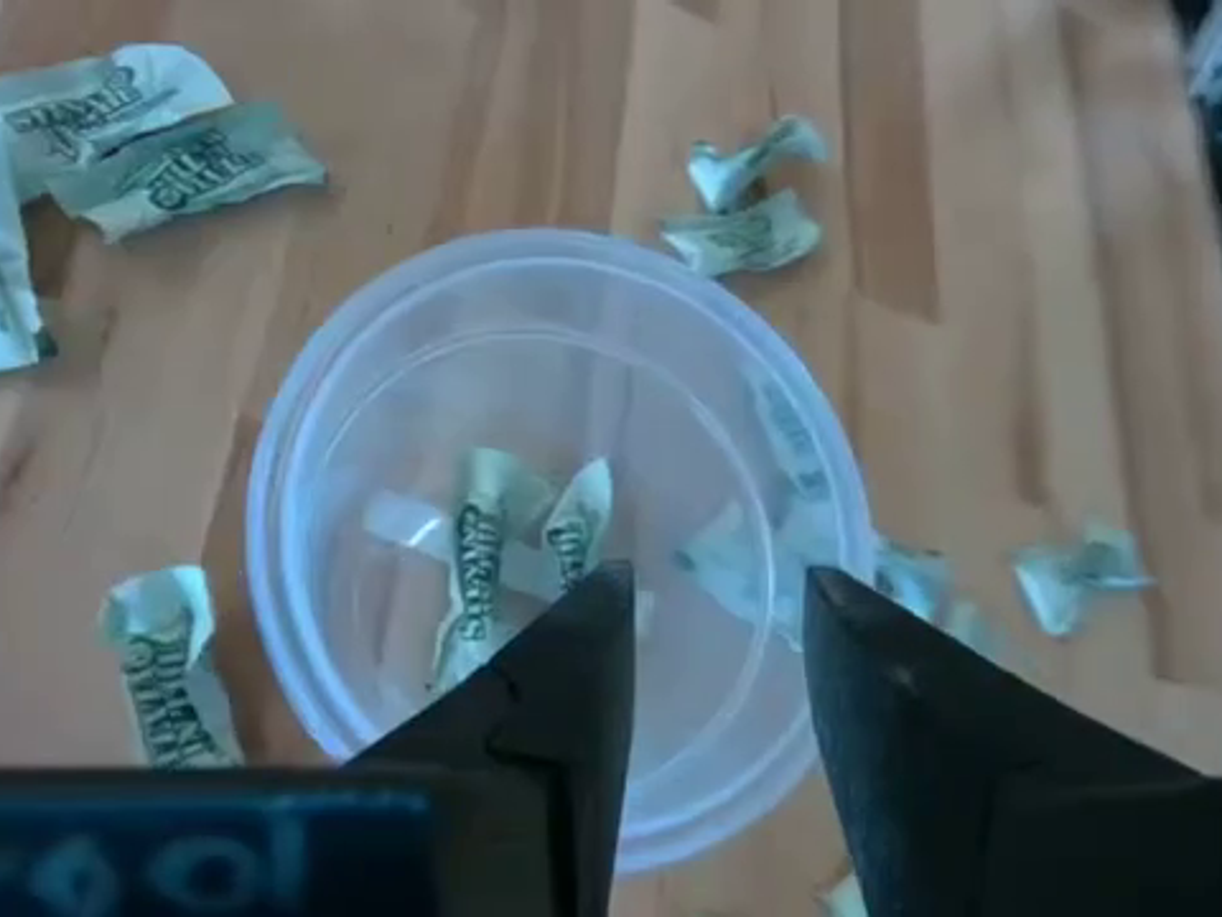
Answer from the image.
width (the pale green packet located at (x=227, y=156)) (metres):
0.023
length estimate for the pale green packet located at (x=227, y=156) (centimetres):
6.0
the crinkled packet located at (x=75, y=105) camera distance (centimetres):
20.6
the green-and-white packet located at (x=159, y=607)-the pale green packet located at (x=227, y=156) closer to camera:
green-and-white packet
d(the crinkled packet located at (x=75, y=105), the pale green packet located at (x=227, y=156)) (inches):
1.4
